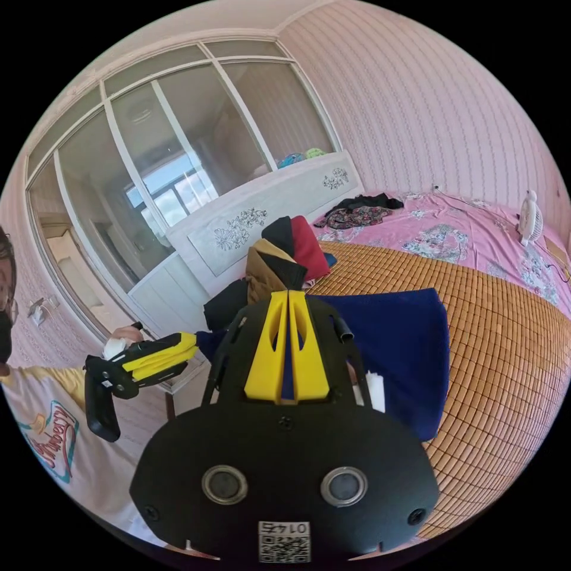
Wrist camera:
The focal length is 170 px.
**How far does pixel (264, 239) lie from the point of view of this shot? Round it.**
Approximately 74 cm.

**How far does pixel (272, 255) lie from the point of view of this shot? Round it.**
Approximately 68 cm.

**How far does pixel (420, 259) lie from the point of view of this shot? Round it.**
Approximately 55 cm.

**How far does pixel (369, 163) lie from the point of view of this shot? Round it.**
Approximately 125 cm.

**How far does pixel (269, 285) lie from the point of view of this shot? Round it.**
Approximately 64 cm.

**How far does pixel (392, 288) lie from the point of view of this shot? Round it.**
Approximately 51 cm.

